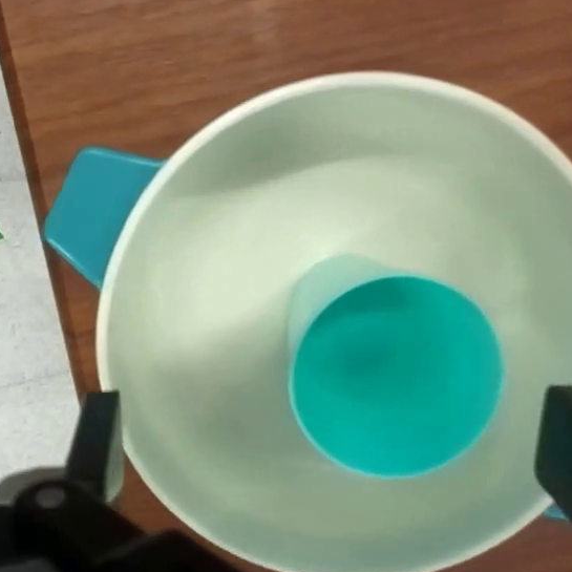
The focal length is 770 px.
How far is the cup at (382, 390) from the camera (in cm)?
18.0
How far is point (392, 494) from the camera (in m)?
0.215
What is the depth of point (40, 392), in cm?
104.1
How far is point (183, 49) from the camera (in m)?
0.230
